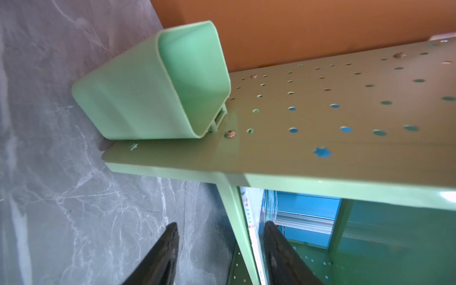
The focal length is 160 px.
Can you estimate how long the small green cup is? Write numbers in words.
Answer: Thirteen centimetres
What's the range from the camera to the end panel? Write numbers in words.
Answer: Nine centimetres
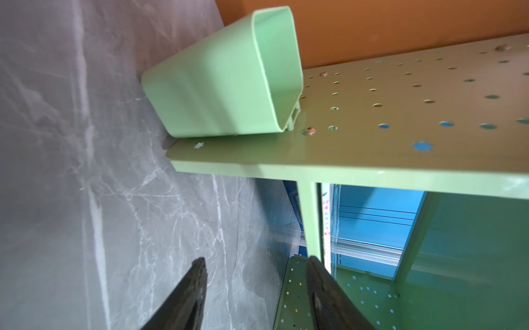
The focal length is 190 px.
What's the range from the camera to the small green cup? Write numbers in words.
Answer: Ten centimetres
